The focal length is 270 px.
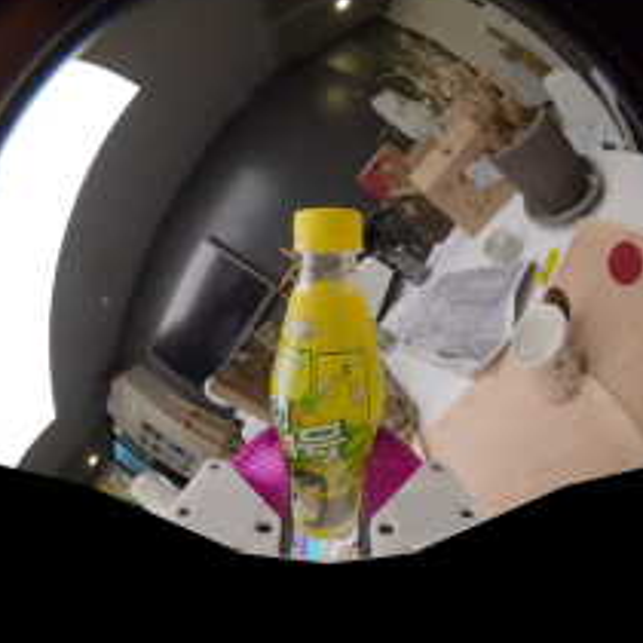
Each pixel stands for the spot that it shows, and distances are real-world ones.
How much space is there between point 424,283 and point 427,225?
4.109ft

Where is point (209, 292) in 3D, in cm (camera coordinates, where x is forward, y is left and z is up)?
(245.8, 109.5, 28.4)

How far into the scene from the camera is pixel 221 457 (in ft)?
8.13

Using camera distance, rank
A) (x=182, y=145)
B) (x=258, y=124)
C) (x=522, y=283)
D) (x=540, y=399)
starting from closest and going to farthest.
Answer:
(x=540, y=399), (x=522, y=283), (x=182, y=145), (x=258, y=124)

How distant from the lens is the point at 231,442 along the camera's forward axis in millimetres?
2645

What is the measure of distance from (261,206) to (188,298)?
3.815 feet

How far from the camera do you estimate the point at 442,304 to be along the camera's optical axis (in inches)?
26.16

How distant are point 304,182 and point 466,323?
2.21 meters

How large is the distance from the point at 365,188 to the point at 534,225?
68.80 inches

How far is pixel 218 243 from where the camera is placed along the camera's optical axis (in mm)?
2395

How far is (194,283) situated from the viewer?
242.8 cm

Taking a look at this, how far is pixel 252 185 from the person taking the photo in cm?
224.8

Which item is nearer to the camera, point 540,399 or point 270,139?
point 540,399

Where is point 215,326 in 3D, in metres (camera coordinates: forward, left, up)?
(2.554, 1.063, -0.046)

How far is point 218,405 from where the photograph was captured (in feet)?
9.53

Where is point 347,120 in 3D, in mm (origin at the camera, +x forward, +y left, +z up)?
(2060, -240, 1958)

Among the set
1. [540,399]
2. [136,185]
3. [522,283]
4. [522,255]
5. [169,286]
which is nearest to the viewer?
[540,399]

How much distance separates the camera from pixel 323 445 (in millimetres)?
106

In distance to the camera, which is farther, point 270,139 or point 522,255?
point 270,139

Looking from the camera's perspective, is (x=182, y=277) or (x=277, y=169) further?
(x=182, y=277)

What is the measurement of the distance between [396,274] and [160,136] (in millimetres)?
2093

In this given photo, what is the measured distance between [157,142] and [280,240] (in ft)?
4.87

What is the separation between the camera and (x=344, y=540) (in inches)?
16.03
